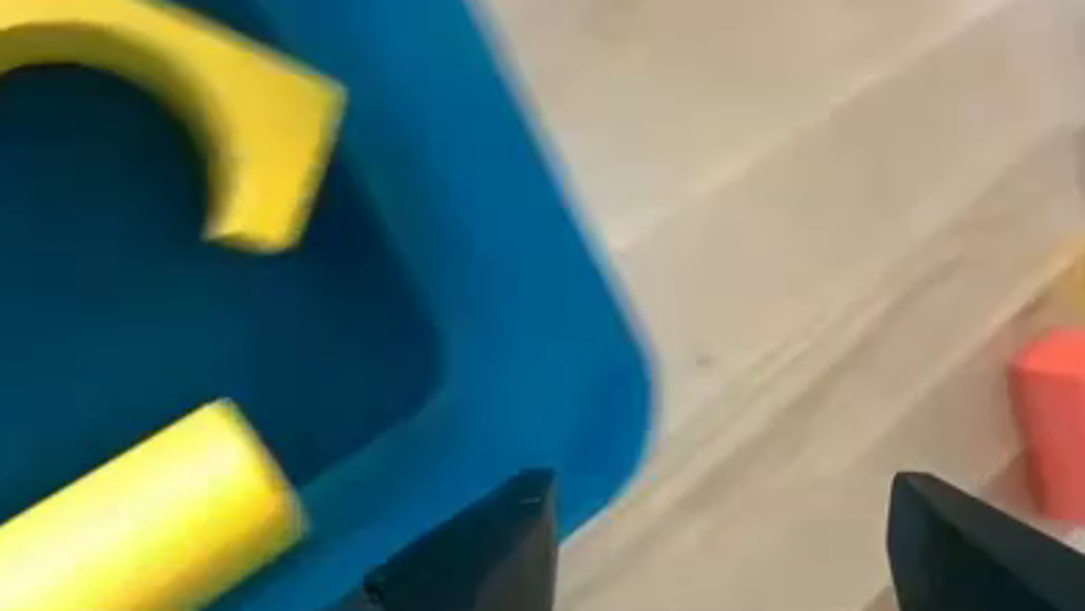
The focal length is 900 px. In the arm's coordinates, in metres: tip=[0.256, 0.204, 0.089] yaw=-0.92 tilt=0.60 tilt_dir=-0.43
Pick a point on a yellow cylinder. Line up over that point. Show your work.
Yellow cylinder: pixel (73, 551)
Spot straight below the gripper: (530, 441)
Error right in the image ≈ -0.074 m
Error up in the image ≈ -0.013 m
Image right, in the arm's axes = (cos(yaw), sin(yaw)) = (cos(-0.92), sin(-0.92)) = (0.606, -0.796)
Image up, in the arm's axes = (-sin(yaw), cos(yaw)) = (0.796, 0.606)
Move = error right × image right + error up × image up = -0.074 × (0.606, -0.796) + (-0.013) × (0.796, 0.606) = (-0.055, 0.051) m
Goal = tip + move = (0.256, 0.204) + (-0.055, 0.051) = (0.201, 0.255) m
Distance to move = √((-0.055)² + 0.051²) = 0.075 m
Lined up before moving (within 0.02 m)? 0.075 ≥ 0.02, so no
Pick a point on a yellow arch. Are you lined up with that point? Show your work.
Yellow arch: pixel (104, 12)
Spot straight below the gripper: (530, 441)
Error right in the image ≈ -0.065 m
Error up in the image ≈ 0.070 m
Image right, in the arm's axes = (cos(yaw), sin(yaw)) = (cos(-0.92), sin(-0.92)) = (0.606, -0.796)
Image up, in the arm's axes = (-sin(yaw), cos(yaw)) = (0.796, 0.606)
Move = error right × image right + error up × image up = -0.065 × (0.606, -0.796) + 0.070 × (0.796, 0.606) = (0.016, 0.094) m
Goal = tip + move = (0.256, 0.204) + (0.016, 0.094) = (0.272, 0.298) m
Distance to move = √(0.016² + 0.094²) = 0.095 m
Lined up (within 0.02 m)? 0.095 ≥ 0.02, so no
